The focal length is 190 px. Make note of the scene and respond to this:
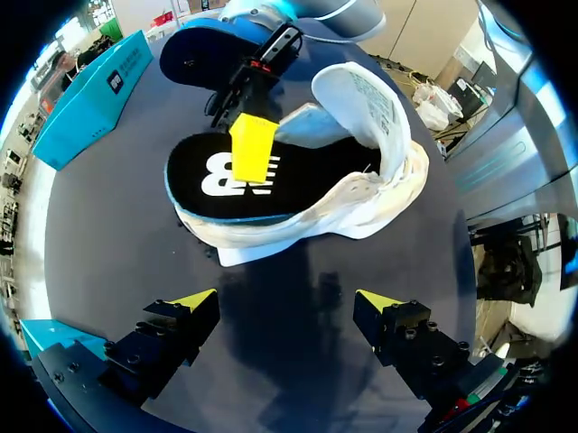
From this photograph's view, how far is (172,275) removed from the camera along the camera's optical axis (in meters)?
0.190

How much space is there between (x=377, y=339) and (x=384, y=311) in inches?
0.66

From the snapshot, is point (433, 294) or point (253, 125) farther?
point (433, 294)

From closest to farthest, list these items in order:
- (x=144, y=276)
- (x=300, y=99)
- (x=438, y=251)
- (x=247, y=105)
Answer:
(x=247, y=105) → (x=144, y=276) → (x=438, y=251) → (x=300, y=99)

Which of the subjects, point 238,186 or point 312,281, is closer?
point 238,186

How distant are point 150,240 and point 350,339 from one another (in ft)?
0.901

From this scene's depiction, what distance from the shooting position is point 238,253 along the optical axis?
0.194 m

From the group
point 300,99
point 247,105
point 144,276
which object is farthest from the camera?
point 300,99

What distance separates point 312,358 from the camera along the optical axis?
0.579 feet

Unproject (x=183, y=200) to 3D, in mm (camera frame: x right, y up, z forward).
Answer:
(-54, 10, 88)

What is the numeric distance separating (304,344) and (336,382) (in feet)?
0.248

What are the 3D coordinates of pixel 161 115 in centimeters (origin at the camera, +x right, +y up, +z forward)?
(-22.8, 19.2, 25.0)

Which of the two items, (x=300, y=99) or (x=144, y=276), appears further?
(x=300, y=99)

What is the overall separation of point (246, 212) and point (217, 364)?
19.4cm

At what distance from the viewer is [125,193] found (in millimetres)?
211

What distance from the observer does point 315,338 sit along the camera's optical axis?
0.183 meters

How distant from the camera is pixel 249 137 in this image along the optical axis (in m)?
0.099

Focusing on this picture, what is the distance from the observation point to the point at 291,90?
272 millimetres

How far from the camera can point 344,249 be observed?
0.210m

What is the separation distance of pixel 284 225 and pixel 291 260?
89 mm

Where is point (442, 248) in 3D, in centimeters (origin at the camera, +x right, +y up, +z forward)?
(23.4, -4.2, 21.7)

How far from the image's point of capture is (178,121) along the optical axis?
246 millimetres

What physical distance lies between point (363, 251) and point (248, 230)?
14.7cm
